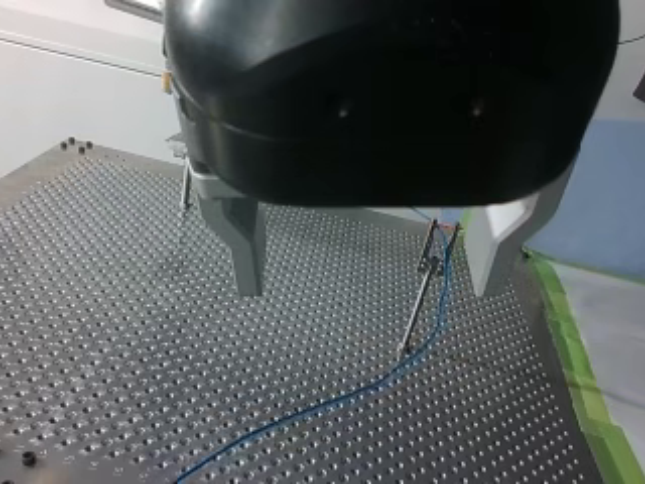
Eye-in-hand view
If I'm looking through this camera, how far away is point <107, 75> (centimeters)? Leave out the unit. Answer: 146.9
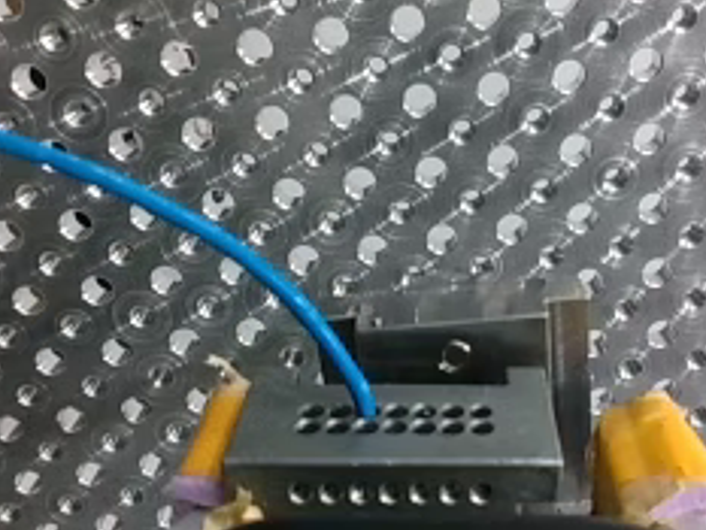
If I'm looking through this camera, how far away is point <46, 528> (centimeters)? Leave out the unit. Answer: 29.9
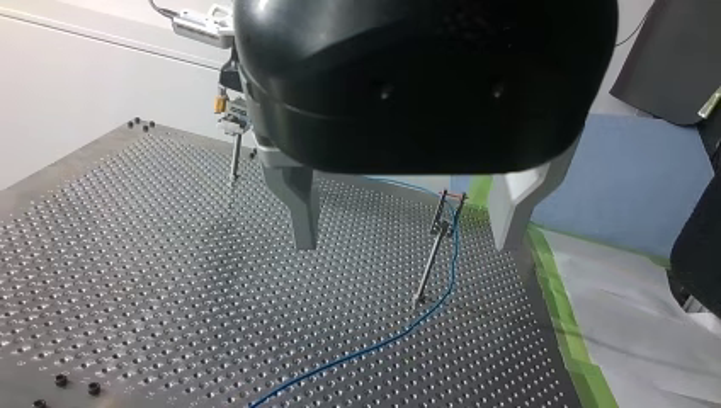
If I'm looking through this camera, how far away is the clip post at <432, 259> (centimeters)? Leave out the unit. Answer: 69.4
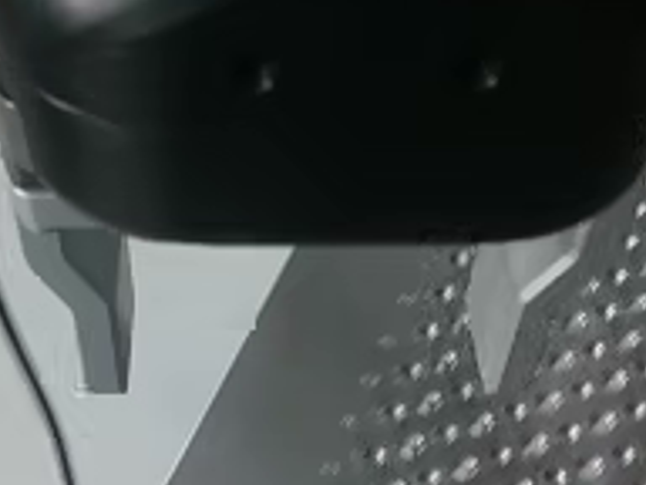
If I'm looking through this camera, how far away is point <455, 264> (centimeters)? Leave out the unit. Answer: 42.2
